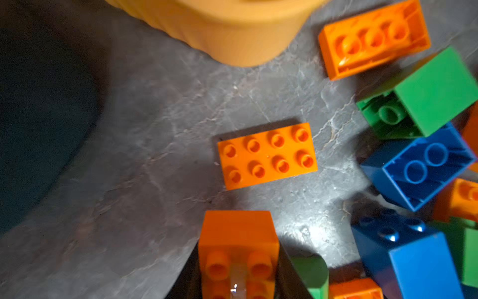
Q: If the two objects switched spots, which would shift left in the camera's view, the studded orange brick at 269,156 or the blue lego at 410,168?
A: The blue lego.
Q: If this photo were flipped top-to-bottom, which side of the blue lego at 410,168 would the studded orange brick at 269,156 be on: left or right?
A: Left.
